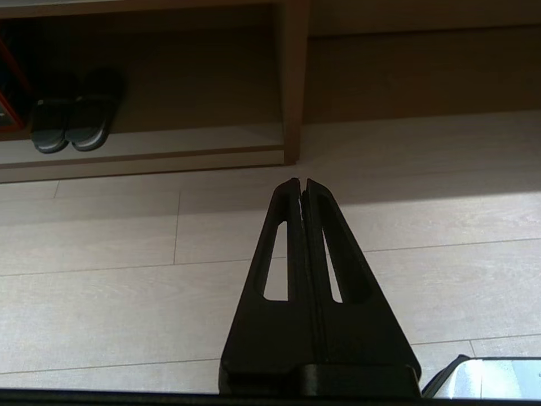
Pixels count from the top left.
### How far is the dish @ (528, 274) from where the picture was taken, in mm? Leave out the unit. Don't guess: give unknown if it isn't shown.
unknown

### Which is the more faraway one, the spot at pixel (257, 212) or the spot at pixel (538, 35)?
spot at pixel (538, 35)

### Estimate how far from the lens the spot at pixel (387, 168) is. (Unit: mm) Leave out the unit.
908

